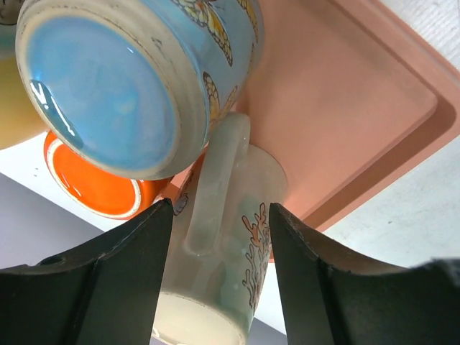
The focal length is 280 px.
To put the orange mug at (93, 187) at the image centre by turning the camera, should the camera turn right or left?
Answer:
left
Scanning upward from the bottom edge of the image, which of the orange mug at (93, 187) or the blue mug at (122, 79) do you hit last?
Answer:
the blue mug
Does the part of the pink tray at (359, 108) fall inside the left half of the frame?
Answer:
no
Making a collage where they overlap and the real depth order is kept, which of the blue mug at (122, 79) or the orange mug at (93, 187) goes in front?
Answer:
the blue mug
